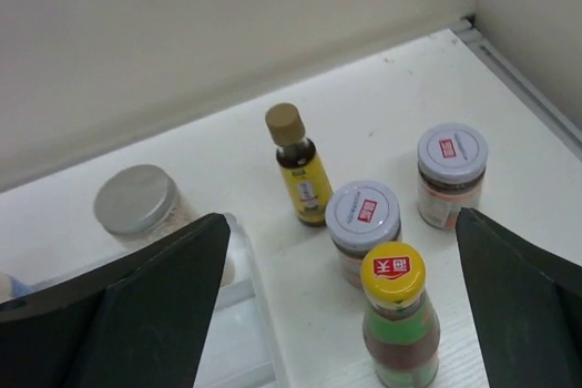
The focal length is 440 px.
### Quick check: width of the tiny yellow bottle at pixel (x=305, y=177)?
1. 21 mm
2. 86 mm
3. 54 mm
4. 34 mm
4.

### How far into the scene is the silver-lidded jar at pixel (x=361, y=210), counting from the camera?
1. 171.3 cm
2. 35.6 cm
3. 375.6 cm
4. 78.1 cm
2.

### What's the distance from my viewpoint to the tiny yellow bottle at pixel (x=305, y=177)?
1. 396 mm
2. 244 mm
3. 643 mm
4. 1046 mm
1.

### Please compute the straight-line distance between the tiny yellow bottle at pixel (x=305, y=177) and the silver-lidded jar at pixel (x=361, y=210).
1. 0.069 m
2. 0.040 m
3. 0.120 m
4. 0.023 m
1.

